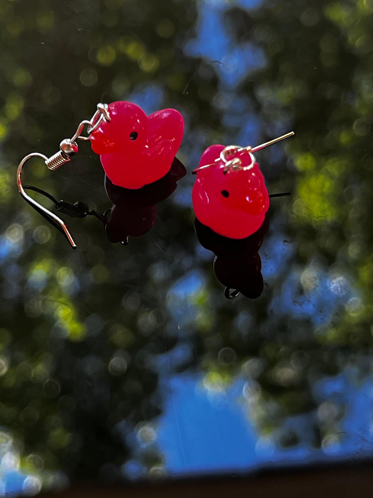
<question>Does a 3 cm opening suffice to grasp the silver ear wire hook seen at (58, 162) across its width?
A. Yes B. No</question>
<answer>A</answer>
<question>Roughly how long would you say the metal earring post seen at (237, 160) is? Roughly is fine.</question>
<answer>2 cm.</answer>
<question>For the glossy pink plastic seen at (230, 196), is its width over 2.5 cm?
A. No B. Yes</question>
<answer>A</answer>
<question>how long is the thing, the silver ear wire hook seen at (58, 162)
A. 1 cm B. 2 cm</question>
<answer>B</answer>
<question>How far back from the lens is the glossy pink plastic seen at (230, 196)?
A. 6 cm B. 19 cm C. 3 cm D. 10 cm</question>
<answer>D</answer>
